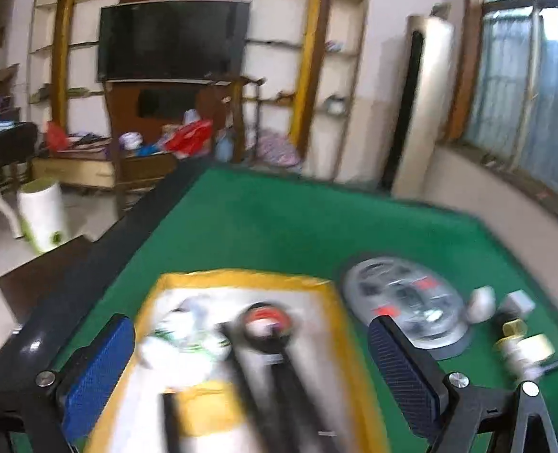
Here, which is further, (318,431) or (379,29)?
(379,29)

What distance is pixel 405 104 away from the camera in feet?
5.910

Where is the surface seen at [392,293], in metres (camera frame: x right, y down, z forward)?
(0.168, 0.096, 0.402)

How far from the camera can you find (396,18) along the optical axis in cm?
179.4

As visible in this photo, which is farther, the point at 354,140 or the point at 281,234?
the point at 354,140

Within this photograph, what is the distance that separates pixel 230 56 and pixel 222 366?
2204 millimetres

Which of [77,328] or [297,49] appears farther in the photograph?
[297,49]

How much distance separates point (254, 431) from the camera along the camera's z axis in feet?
0.645

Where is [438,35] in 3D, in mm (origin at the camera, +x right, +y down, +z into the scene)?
(1113, -1287, 1464)

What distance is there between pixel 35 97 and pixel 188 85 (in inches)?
63.67

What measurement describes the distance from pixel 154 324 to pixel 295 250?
0.857 feet

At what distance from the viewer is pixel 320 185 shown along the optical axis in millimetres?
760

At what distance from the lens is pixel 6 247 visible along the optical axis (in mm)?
1265

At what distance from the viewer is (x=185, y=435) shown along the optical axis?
179 mm

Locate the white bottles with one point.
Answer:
(184, 340)

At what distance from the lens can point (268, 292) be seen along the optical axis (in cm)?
32.5

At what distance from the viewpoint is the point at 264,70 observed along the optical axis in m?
2.075

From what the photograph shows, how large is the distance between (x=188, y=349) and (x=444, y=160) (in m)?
2.242
